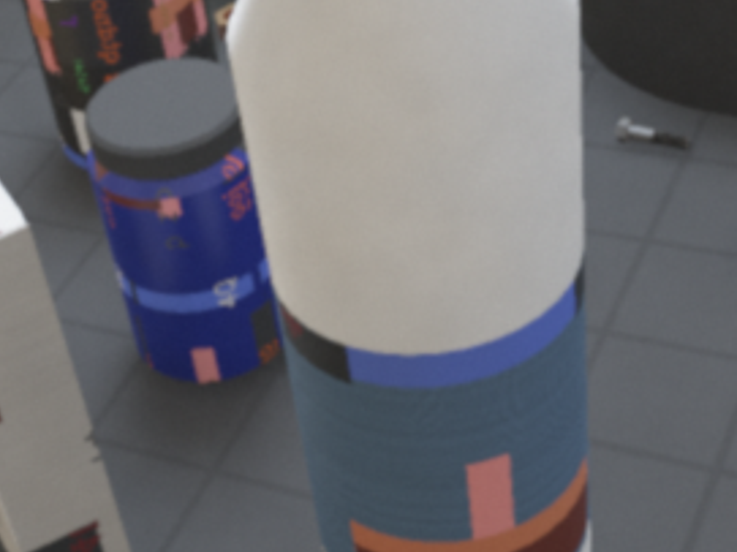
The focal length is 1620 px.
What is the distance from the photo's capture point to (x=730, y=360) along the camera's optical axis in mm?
640

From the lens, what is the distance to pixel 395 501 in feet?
1.56

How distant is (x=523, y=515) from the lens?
0.49 meters

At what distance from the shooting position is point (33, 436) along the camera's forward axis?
514 mm

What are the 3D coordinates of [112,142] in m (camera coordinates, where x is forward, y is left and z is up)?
(0.586, 0.093, 0.049)

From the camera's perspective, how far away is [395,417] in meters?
0.45

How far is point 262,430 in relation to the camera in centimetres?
63.5

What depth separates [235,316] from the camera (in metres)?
0.63

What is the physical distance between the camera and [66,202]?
76.3cm

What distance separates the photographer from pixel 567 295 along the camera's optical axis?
1.475 feet
